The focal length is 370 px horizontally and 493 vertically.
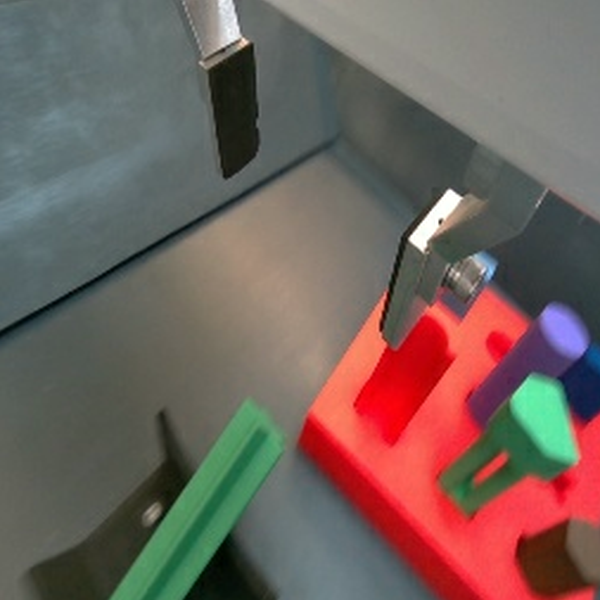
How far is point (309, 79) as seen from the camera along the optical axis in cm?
55.5

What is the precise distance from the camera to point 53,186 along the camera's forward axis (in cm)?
35.2

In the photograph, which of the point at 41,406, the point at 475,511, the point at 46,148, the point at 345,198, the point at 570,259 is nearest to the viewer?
the point at 475,511

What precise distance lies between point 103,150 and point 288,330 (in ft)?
0.789

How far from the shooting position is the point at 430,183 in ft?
1.691

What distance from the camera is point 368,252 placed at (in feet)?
1.590

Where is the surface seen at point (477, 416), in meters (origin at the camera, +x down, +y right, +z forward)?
(0.077, 0.157, 0.327)

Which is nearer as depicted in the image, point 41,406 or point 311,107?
point 41,406

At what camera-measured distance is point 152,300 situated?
1.260ft

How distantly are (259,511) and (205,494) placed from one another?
9.9 cm

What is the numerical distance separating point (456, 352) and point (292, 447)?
16.9 cm

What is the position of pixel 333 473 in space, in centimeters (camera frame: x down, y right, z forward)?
(11.4, 2.9, 32.4)

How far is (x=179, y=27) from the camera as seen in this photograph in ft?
1.415

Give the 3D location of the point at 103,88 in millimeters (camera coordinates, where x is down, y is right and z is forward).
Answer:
(-166, -206, 380)

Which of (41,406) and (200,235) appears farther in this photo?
(200,235)

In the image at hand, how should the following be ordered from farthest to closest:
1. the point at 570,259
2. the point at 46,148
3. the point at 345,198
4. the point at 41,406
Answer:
the point at 345,198, the point at 570,259, the point at 46,148, the point at 41,406

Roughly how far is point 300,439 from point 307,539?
6.2 centimetres

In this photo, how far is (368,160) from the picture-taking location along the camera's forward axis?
0.568 meters

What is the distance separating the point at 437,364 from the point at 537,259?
0.304 meters

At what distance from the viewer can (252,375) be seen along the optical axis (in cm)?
36.7

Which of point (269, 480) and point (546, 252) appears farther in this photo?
point (546, 252)

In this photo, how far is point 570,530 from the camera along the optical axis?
0.247 m

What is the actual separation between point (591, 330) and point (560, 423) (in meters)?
0.290
